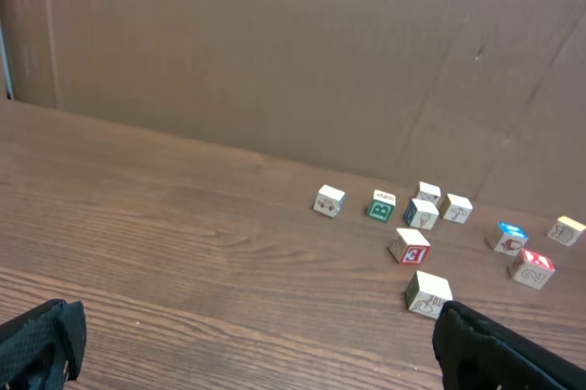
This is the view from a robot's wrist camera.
Prompt: How far does the hand need to go straight ahead to be even with the green-marked cube at x=381, y=207? (Unit: cm) Use a full sentence.
Response: Projected onto the approach axis, the distance from the fingertips to the green-marked cube at x=381, y=207 comes to 35.1cm.

Prompt: How far off are the gripper fingertips from the pale wooden cube at x=430, y=294? (Unit: cm) Use a full sentence.
Response: The pale wooden cube at x=430, y=294 lies roughly 29.2cm from the fingertips.

Prompt: The green-marked cube at x=381, y=207 is on the left or the right of the end effector? Use a full sentence.
Response: With the gripper as reference, the green-marked cube at x=381, y=207 sits to the right.

